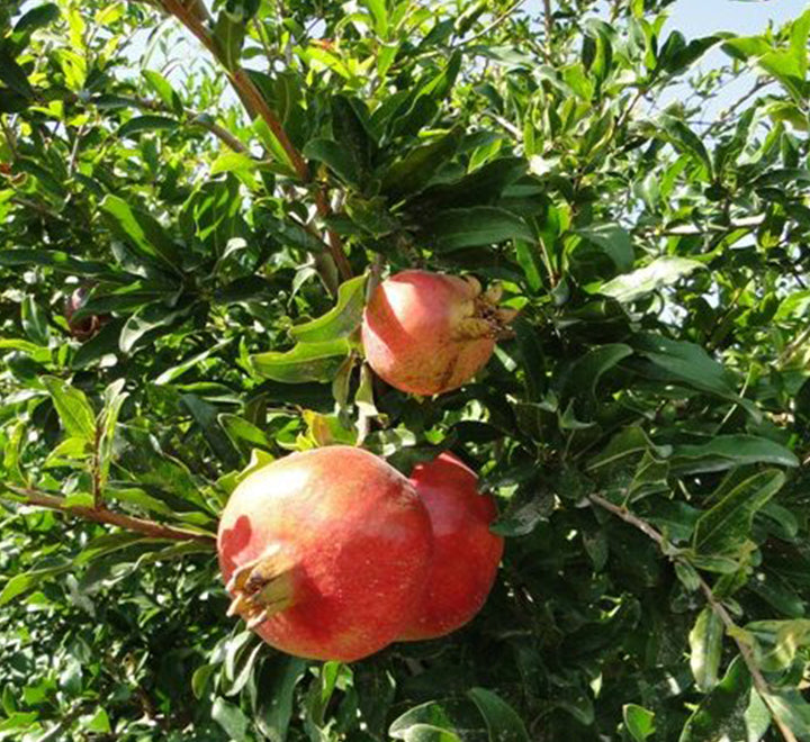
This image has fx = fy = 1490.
**Question:** the glossy green leaf at (475, 228), width
**Answer:** 1.9cm

**Question:** I'm wondering whether the dried calyx tip at (261, 587) is less wide than 6cm. (Y/N)
**Answer:** Y

**Question:** How wide does the green leaf at (730, 453) measure?
**Answer:** 1.6cm

